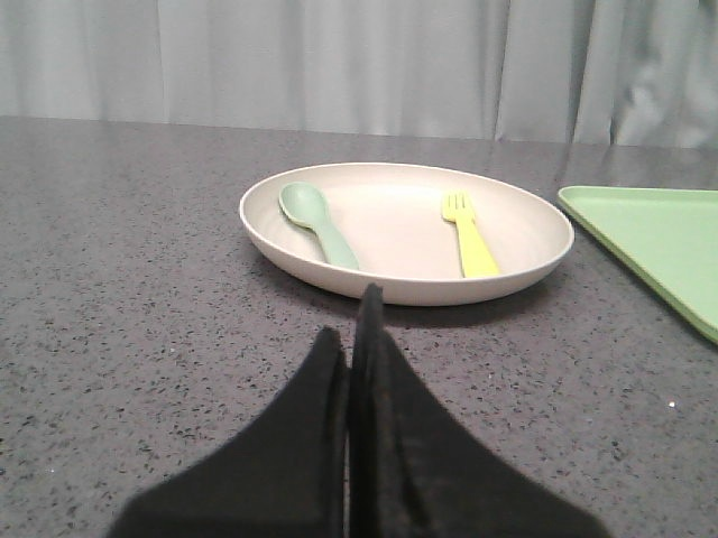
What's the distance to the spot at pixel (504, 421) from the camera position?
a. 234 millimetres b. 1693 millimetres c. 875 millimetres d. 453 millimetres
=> a
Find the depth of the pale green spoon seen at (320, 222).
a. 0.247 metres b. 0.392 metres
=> b
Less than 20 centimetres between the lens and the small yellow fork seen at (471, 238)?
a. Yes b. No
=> b
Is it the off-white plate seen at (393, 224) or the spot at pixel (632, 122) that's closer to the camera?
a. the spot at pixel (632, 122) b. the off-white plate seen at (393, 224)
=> b
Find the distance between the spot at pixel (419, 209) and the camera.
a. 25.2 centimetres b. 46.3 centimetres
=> b
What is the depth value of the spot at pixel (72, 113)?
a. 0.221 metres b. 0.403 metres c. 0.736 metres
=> c
